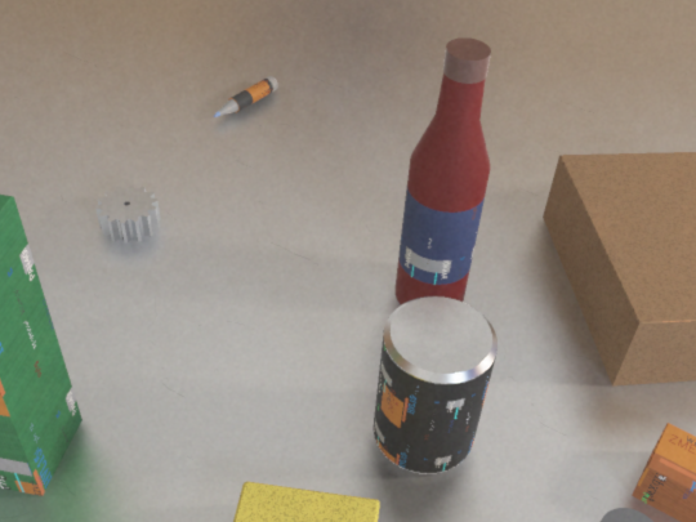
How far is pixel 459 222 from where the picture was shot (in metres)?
0.620

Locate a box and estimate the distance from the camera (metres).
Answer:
(683,268), 0.639 metres

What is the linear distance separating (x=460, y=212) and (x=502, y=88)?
39.4cm

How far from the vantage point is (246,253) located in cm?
73.8

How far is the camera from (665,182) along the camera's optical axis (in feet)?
2.359

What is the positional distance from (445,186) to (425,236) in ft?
0.170

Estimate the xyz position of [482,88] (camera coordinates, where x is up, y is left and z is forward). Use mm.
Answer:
(117, -92, 565)

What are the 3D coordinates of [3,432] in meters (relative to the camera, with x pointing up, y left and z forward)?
(-0.104, 0.209, 0.510)

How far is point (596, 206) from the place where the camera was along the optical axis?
69.0cm

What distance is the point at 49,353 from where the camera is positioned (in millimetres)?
534

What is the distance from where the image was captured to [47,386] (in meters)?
0.537

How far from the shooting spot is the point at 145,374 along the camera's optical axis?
63.5cm

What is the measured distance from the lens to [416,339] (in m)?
0.526
